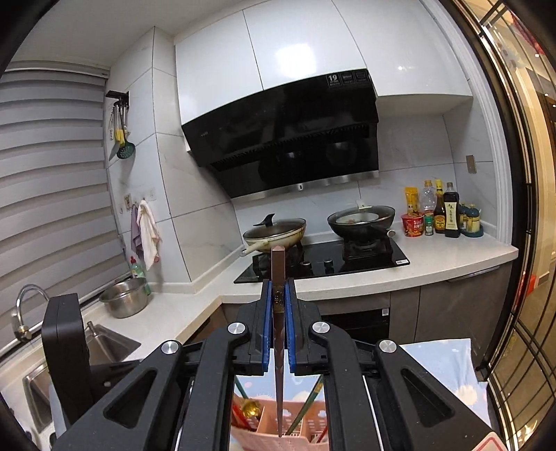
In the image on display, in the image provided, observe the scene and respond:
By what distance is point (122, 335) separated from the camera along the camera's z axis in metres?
0.593

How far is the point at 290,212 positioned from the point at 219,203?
0.429m

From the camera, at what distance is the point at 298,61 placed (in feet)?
2.316

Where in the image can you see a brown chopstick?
[278, 347]

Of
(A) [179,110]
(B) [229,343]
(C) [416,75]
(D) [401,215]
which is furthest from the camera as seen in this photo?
(D) [401,215]

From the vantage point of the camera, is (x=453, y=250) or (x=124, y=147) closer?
(x=453, y=250)

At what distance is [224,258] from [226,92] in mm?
884

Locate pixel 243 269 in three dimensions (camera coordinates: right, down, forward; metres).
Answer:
(-0.191, 0.187, 1.117)

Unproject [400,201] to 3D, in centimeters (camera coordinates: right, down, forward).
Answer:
(70.7, -18.5, 110.6)

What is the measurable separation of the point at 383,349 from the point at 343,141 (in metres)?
1.061

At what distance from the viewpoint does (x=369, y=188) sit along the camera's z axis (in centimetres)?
114.2

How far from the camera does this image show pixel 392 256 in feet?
2.655

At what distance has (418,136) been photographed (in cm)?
97.7

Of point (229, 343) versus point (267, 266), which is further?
point (267, 266)

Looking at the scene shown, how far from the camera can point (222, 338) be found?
0.228ft

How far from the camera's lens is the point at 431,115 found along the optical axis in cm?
90.7

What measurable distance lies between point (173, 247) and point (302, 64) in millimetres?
987

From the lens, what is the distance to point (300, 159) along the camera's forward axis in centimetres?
107.6
